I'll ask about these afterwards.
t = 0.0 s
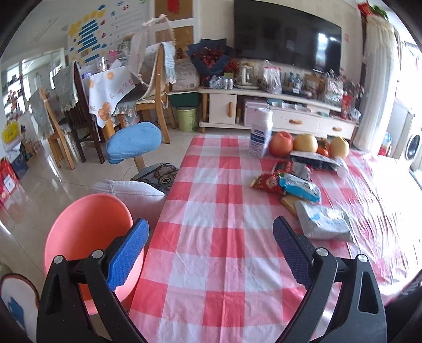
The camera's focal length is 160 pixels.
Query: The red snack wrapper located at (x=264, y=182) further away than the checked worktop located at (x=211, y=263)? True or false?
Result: True
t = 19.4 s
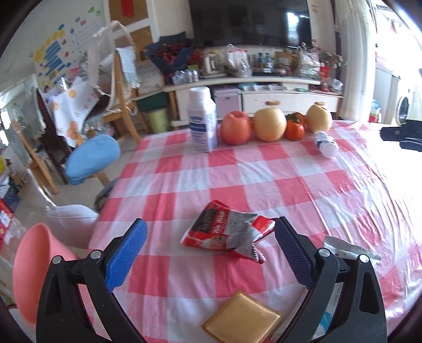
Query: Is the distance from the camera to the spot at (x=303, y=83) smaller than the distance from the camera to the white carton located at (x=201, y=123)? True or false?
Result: False
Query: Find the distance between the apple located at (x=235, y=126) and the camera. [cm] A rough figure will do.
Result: Roughly 32 centimetres.
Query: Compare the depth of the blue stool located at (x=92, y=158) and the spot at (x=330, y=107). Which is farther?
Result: My answer is the spot at (x=330, y=107).
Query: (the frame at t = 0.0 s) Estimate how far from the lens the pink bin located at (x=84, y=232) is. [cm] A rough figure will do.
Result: 25 centimetres.
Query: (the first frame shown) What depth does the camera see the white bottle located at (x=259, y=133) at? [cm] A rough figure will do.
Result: 39 centimetres or so.
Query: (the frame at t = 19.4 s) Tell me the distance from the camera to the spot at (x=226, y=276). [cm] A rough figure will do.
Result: It's roughly 16 centimetres from the lens.
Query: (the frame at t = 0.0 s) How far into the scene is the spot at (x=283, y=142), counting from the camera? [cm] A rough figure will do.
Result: It's 41 centimetres away.
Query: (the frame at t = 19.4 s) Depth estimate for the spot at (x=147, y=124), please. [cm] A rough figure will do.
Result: That's 151 centimetres.
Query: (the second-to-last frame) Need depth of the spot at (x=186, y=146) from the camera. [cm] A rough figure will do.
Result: About 140 centimetres from the camera.
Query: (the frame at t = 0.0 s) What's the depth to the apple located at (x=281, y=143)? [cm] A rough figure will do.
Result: That's 41 centimetres.
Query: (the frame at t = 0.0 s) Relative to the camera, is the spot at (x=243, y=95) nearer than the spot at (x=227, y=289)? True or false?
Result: False
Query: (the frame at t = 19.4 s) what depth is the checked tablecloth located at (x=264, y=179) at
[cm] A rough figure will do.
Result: The checked tablecloth located at (x=264, y=179) sits about 27 centimetres away.
